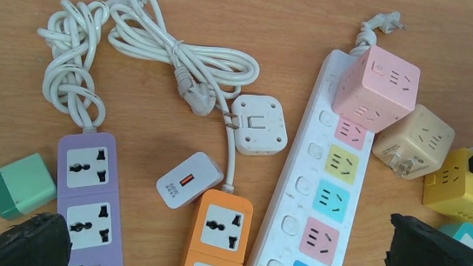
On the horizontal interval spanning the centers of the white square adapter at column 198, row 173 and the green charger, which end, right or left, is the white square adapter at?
right
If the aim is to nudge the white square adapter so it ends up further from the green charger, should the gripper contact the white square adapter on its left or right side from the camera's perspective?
left
